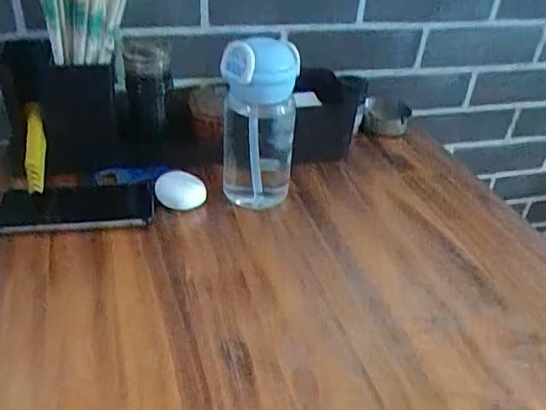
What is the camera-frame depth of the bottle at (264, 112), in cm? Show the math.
Edges: (259, 37), (259, 209)
Real span across the line of sight ≈ 19.1 cm
Span in pixels = 209 - 37 = 172 px
Focal length ≈ 550 px
Distance = focal length * real span / span in pixels = 550 * 19.1 / 172 = 61.1 cm
